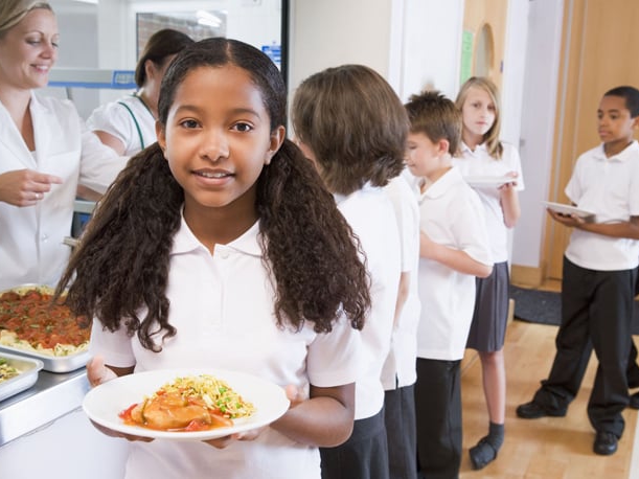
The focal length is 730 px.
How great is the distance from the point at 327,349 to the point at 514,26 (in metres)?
3.87

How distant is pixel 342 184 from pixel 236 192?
0.73m

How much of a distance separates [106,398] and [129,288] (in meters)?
0.16

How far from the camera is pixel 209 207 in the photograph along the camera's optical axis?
1.07 meters

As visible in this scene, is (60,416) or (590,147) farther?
(590,147)

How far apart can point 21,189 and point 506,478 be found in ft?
6.81

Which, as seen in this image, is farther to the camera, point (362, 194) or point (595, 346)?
point (595, 346)

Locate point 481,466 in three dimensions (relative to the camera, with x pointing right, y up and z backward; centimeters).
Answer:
(64, -89, -286)

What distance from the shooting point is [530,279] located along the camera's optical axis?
598 cm

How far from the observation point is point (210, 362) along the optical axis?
103cm

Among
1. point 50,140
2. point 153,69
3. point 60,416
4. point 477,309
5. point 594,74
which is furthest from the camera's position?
point 594,74

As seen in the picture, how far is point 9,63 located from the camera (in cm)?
189

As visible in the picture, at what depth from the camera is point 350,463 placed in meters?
1.63

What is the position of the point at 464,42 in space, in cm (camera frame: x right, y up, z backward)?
(69, 94, -347)

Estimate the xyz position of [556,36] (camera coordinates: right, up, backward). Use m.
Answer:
(1.84, 1.58, -5.63)

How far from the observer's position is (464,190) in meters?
2.33

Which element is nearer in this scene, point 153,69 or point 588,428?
point 153,69

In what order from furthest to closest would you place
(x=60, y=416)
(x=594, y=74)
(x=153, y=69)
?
(x=594, y=74)
(x=153, y=69)
(x=60, y=416)

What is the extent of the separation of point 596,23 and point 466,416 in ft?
12.3

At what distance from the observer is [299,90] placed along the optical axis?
1764mm

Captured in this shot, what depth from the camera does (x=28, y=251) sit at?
2.00 metres

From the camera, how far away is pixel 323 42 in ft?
8.79

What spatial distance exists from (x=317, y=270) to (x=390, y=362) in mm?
920
